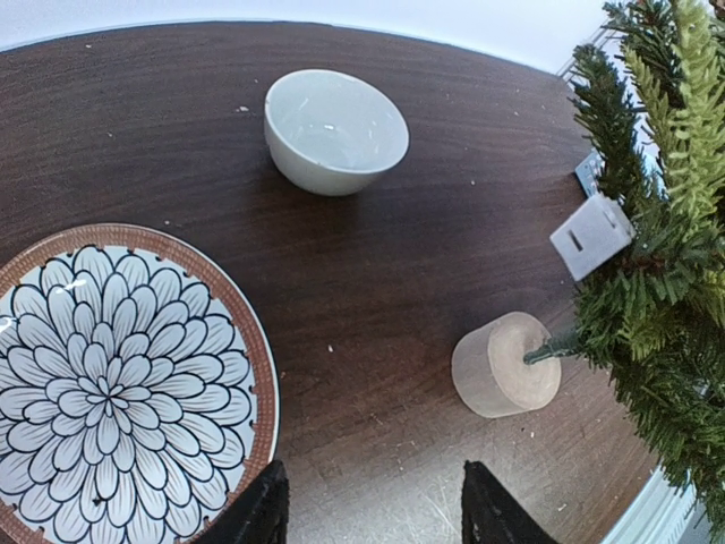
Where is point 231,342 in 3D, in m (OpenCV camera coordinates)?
(-0.085, 0.035, 0.216)

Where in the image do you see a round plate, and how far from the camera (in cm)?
(113, 385), 18.7 cm

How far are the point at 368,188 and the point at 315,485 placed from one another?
0.810 feet

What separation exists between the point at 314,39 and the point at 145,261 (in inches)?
14.29

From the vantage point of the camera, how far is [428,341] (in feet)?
0.97

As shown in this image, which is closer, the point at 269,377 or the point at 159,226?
the point at 269,377

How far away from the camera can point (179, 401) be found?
201 millimetres

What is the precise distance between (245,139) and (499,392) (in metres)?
0.29

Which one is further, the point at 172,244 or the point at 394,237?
the point at 394,237

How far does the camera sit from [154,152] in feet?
0.88

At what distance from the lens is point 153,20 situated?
1.089 feet

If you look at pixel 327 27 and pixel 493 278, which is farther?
pixel 327 27

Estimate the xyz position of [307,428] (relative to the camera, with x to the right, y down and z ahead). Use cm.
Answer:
(-4.3, 9.5, 23.5)

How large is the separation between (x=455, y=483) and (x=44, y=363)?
0.971 feet

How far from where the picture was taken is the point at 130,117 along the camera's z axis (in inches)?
10.64

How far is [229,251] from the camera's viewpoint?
262mm

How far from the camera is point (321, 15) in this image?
1.448 ft

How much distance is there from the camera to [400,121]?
297mm

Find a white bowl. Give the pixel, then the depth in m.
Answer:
[334, 130], 0.319 m
